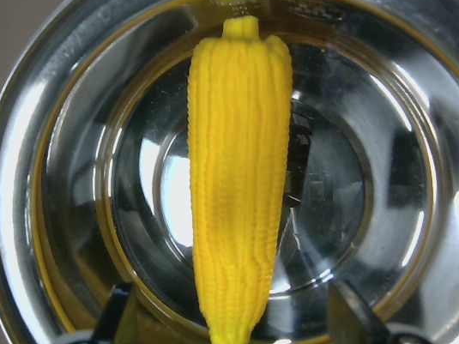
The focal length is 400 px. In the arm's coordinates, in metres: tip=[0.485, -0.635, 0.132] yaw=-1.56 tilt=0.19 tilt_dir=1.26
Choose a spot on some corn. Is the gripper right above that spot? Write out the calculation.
Corn: pixel (239, 84)
Going straight down, the gripper lands at: (239, 266)
Offset right in the picture ≈ 0.003 m
Offset up in the picture ≈ 0.088 m
Picture right, in the arm's axes = (cos(yaw), sin(yaw)) = (cos(-1.56), sin(-1.56)) = (0.011, -1.000)
Picture up, in the arm's axes = (-sin(yaw), cos(yaw)) = (1.000, 0.011)
Move = offset right · picture right + offset up · picture up = 0.003 · (0.011, -1.000) + 0.088 · (1.000, 0.011) = (0.088, -0.002) m
Target = tip + move = (0.485, -0.635) + (0.088, -0.002) = (0.573, -0.637) m
Distance to move = √(0.088² + (-0.002)²) = 0.088 m
Lined up (within 0.02 m)? 0.088 ≥ 0.02, so no
